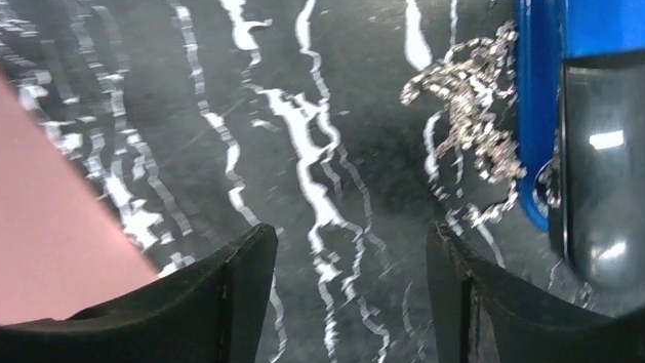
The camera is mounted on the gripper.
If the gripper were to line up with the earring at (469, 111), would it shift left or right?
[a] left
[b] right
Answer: b
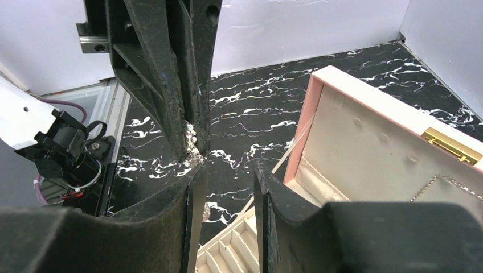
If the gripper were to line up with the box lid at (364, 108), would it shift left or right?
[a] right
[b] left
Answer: a
